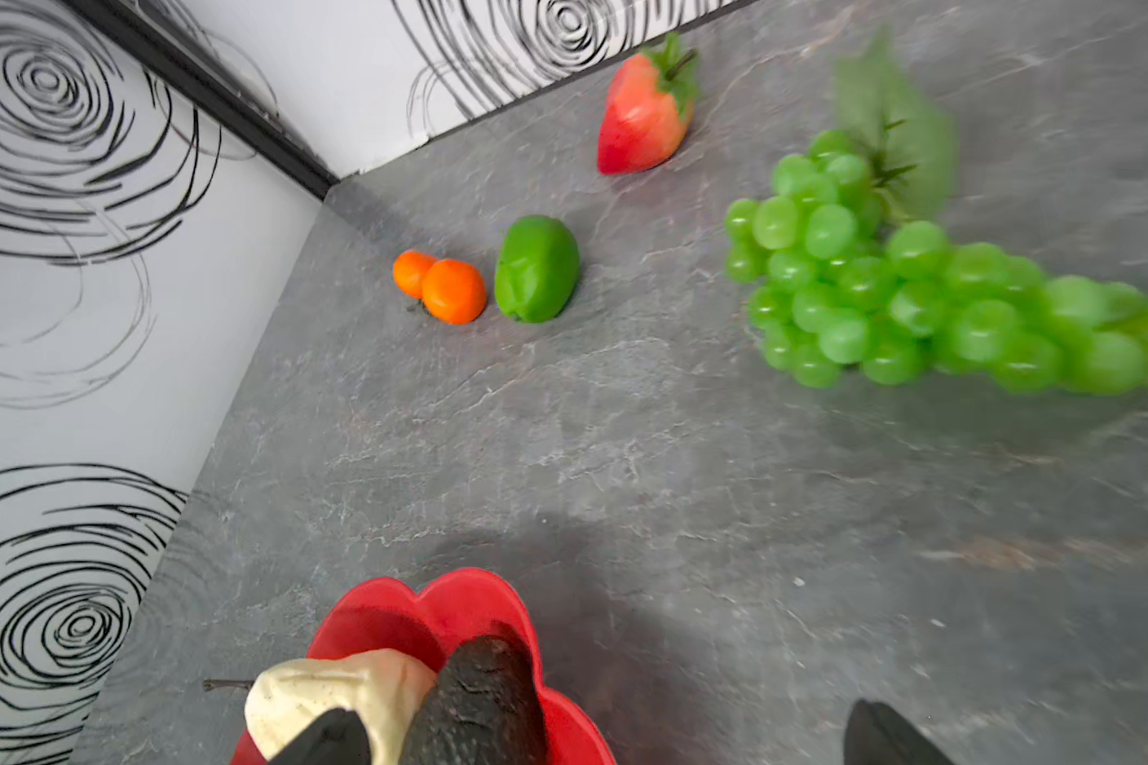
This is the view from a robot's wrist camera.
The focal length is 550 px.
Question: If a scanner read the photo column by column starting from the right, which would it reach first: the red strawberry at (651, 101) or the avocado?
(a) the avocado (b) the red strawberry
Answer: (b)

Question: To push the avocado closer to the red strawberry at (651, 101), which way in the camera image should the gripper shove it, left or right?
(a) right (b) left
Answer: (a)

Question: Making a collage where they overlap and the real depth order is kept, which of the red strawberry at (651, 101) or the avocado goes behind?
(a) the avocado (b) the red strawberry
Answer: (b)

